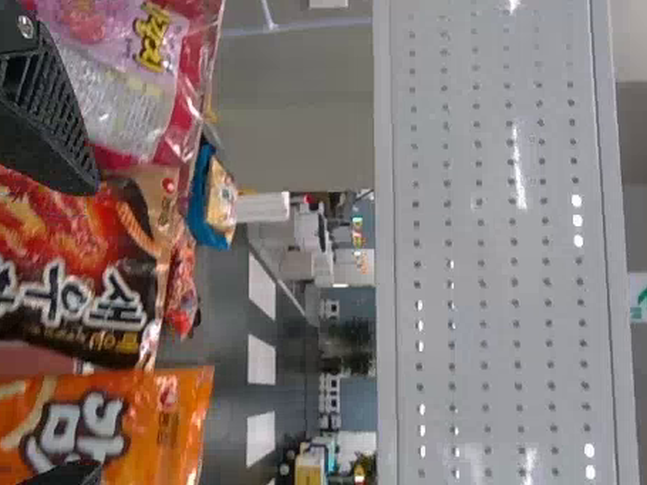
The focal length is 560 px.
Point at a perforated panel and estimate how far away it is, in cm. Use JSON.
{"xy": [512, 342], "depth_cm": 42.5}
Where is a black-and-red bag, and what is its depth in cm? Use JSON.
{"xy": [12, 252], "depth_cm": 37.6}
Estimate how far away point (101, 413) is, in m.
0.39
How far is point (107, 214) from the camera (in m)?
0.40
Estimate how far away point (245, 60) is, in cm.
171.1
